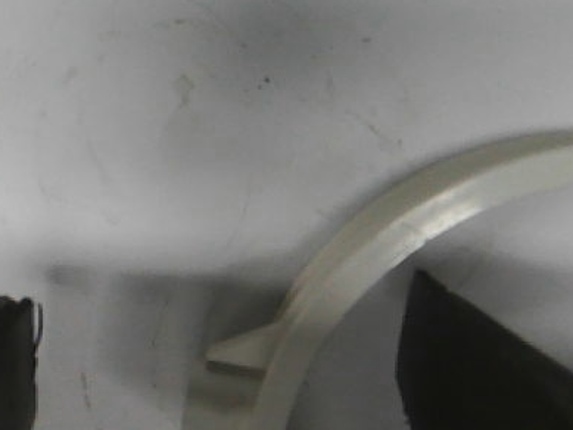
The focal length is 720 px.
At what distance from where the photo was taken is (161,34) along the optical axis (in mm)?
130

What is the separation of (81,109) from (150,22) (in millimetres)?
21

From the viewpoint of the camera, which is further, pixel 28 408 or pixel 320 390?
pixel 320 390

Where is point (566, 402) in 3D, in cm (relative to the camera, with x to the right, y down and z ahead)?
(3.2, 2.1, 8.8)

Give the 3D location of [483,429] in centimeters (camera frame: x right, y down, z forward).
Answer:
(2.6, 2.8, 10.2)

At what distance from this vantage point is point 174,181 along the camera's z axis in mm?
134

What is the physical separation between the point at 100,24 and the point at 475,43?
0.224 feet

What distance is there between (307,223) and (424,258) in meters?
0.02

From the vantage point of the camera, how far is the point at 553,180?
0.402 feet

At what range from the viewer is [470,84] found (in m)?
0.14

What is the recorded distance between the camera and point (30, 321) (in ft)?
0.38

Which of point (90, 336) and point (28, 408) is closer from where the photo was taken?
point (28, 408)

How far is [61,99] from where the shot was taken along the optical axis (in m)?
0.13

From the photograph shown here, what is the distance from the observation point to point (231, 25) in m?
0.13

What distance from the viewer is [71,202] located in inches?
5.26

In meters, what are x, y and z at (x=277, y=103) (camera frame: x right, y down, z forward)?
(-0.002, -0.021, 0.133)

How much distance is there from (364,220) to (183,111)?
39 millimetres

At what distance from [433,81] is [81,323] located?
0.263ft

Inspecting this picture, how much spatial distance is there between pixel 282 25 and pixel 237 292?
5.1 cm

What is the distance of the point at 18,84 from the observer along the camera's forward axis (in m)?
0.13
